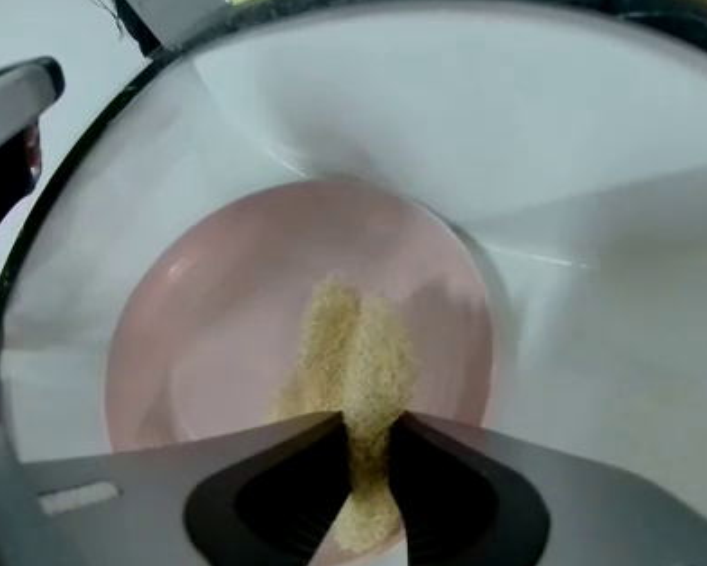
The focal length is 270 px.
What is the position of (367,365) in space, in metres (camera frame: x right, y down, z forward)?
(0.005, 0.031, 0.100)

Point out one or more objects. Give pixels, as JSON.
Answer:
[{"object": "yellow scrub sponge", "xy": [348, 354]}]

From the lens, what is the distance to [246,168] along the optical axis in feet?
0.814

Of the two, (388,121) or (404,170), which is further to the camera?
(404,170)

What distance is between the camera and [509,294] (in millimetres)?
138

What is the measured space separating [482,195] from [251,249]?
17.5cm

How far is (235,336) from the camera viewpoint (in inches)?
7.59

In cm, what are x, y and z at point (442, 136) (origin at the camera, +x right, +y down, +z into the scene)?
(4.6, -7.7, 12.6)

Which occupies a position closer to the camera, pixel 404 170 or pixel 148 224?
pixel 404 170

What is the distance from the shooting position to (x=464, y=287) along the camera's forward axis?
0.483ft

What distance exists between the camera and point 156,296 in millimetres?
208

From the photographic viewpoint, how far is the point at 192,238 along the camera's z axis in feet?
0.718

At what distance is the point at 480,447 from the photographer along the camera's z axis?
66mm

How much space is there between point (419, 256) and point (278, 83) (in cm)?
15.9

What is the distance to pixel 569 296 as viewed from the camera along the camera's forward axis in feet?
0.373

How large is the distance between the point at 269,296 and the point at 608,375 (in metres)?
0.210

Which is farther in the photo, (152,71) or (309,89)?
(152,71)

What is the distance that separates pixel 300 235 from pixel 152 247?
147mm
